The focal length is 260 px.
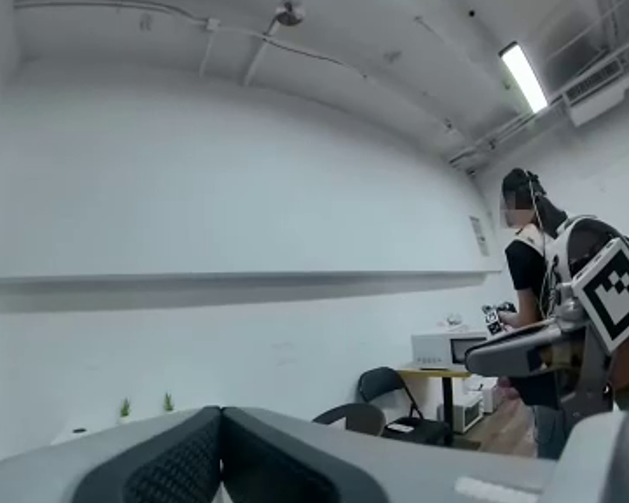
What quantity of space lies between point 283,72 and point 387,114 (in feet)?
4.529

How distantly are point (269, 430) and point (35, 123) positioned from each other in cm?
193.2

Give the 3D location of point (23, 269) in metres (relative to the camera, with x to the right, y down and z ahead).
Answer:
(-1.247, 0.047, 0.693)

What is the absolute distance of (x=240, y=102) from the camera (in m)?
1.904

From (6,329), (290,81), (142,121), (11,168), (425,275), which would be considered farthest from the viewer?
(425,275)

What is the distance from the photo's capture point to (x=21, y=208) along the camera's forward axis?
0.753 m

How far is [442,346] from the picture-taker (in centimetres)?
183.5

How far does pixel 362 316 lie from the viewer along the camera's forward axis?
207.6 cm

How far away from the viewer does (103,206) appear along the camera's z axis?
1030 millimetres

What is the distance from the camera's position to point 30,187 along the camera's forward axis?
80.8 cm

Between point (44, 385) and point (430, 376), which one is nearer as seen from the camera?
point (44, 385)

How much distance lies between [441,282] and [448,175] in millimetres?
1804

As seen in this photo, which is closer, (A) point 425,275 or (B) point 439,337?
(B) point 439,337

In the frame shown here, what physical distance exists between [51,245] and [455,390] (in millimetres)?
2955

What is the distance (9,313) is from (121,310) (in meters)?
0.598

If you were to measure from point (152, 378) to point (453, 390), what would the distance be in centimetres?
227.4

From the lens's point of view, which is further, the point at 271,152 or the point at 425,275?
the point at 425,275

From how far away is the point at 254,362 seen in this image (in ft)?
4.634

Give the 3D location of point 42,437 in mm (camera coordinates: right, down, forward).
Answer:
(-1168, 870, 590)

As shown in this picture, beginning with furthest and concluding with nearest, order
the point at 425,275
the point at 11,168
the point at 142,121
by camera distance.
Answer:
the point at 425,275, the point at 142,121, the point at 11,168

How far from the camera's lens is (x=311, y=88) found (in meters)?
2.361

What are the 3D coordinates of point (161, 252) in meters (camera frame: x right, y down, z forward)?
(-0.738, -0.008, 1.145)

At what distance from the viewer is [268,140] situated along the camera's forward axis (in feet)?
6.242
